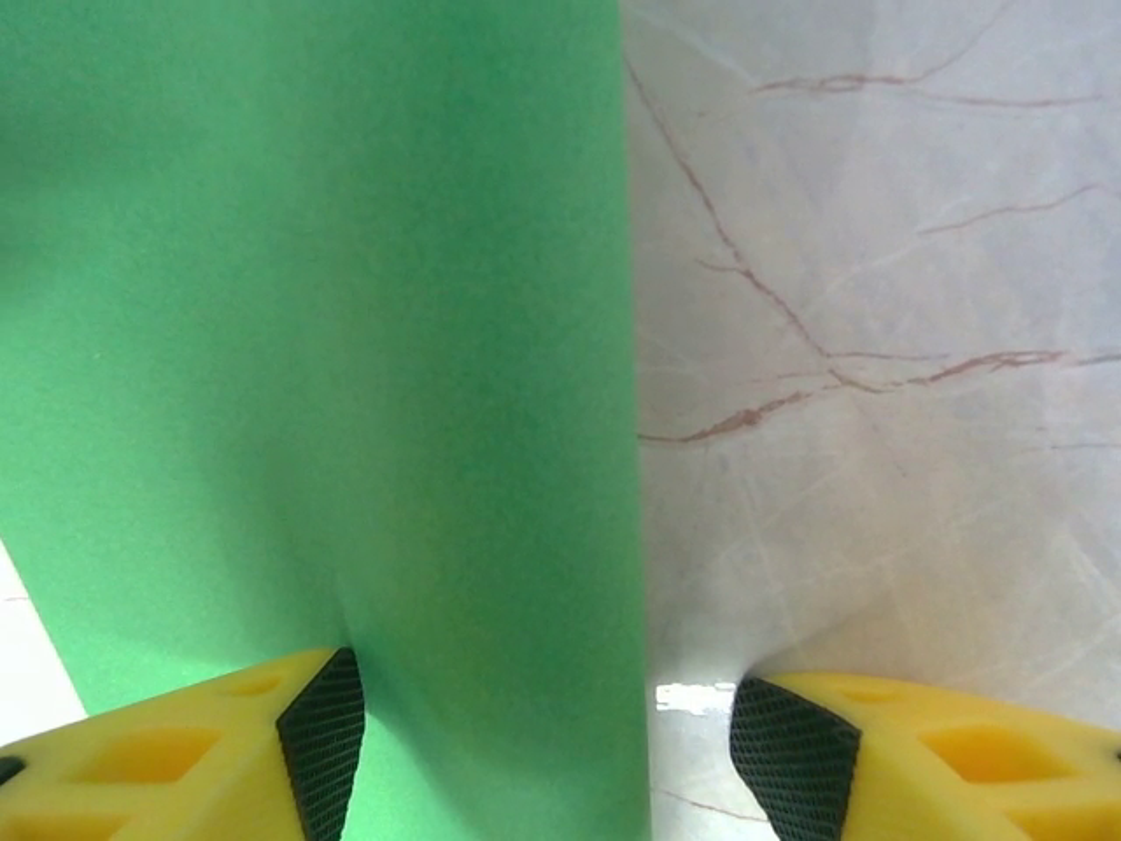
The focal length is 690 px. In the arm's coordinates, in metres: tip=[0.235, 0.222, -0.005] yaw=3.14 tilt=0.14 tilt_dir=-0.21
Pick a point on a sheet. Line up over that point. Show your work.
Sheet: at (298, 316)
Where the gripper would land: (563, 682)
Error right in the picture ≈ -0.027 m
Error up in the picture ≈ 0.051 m
Picture right, in the arm's axes = (cos(yaw), sin(yaw)) = (cos(3.14), sin(3.14)) = (-1.000, 0.002)
Picture up, in the arm's axes = (-sin(yaw), cos(yaw)) = (-0.002, -1.000)
Move = error right * picture right + error up * picture up = -0.027 * (-1.000, 0.002) + 0.051 * (-0.002, -1.000) = (0.027, -0.051) m
Target = tip + move = (0.235, 0.222) + (0.027, -0.051) = (0.262, 0.171) m
Length of the move = sqrt(0.027^2 + (-0.051)^2) = 0.058 m
Lined up already (within 0.02 m)? 0.058 >= 0.02, so no
